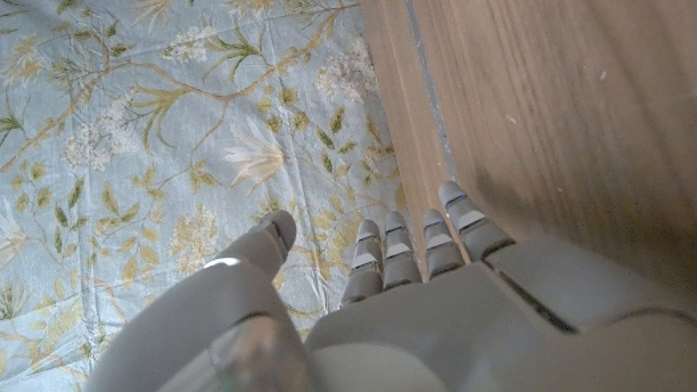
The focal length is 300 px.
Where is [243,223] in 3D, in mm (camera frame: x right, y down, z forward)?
(-162, 41, 462)

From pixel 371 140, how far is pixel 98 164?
451mm

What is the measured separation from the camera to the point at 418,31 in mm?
266

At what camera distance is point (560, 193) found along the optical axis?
125 mm

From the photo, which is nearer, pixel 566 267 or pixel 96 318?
pixel 566 267

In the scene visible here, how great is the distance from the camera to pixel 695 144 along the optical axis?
0.07m

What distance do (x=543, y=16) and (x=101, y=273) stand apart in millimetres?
586

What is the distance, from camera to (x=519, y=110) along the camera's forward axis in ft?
0.47

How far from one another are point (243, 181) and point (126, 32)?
0.37 metres

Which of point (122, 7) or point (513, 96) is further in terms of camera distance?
point (122, 7)

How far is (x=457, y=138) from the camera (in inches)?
8.91

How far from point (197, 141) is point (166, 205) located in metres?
0.11

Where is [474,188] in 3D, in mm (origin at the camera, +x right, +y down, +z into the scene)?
(92, -5, 212)

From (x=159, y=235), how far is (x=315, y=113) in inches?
11.92

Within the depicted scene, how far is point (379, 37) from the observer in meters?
0.44

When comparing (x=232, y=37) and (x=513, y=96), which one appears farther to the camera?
(x=232, y=37)

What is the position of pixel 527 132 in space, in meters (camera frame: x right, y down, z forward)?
(0.086, -0.028, 0.140)

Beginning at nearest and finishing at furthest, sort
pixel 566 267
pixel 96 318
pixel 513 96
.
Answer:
pixel 566 267
pixel 513 96
pixel 96 318

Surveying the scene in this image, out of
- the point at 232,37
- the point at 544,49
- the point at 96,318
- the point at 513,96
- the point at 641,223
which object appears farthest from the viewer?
the point at 232,37

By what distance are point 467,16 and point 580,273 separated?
16.2cm

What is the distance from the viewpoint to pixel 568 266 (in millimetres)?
63

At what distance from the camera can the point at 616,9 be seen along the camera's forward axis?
88mm

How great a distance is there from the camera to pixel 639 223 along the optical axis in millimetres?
92
